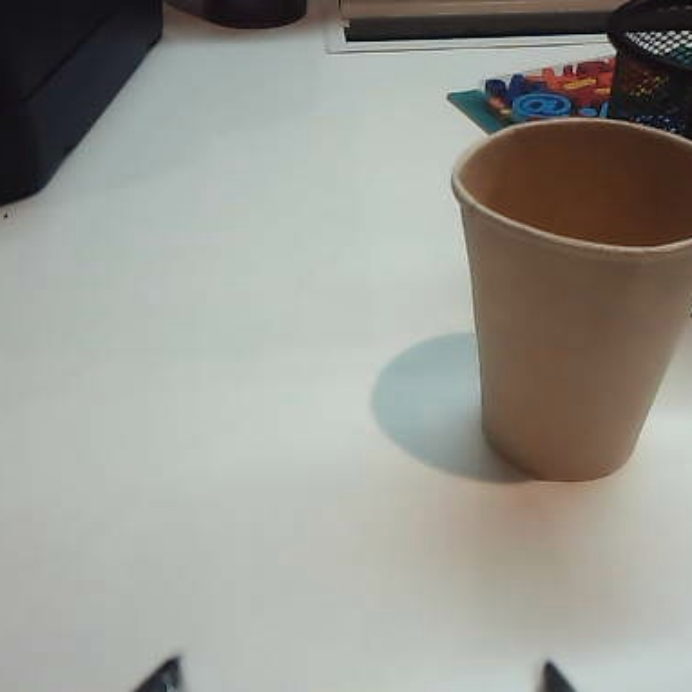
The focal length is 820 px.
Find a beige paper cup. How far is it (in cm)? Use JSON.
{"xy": [598, 221], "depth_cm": 26.2}
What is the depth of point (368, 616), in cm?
22.3
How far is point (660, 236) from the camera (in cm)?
25.1
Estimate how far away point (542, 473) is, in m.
0.261
